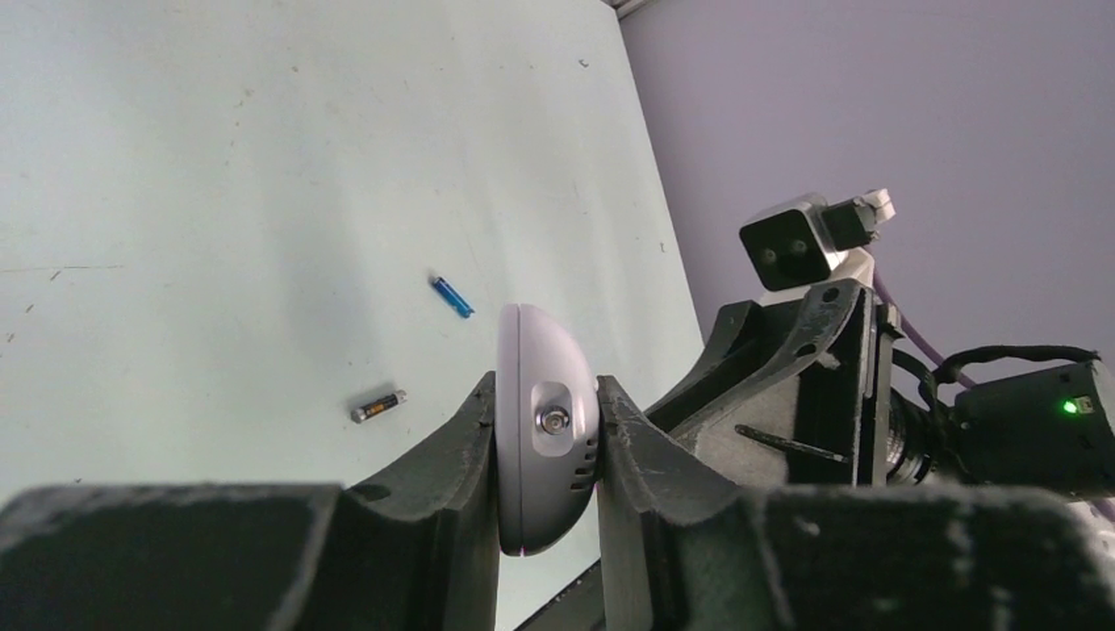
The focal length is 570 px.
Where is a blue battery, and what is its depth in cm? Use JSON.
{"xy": [439, 283], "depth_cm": 46.3}
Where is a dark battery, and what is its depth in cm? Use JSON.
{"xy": [396, 397], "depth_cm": 40.6}
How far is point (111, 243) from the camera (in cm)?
29.6
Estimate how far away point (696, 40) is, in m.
0.88
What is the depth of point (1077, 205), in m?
0.64
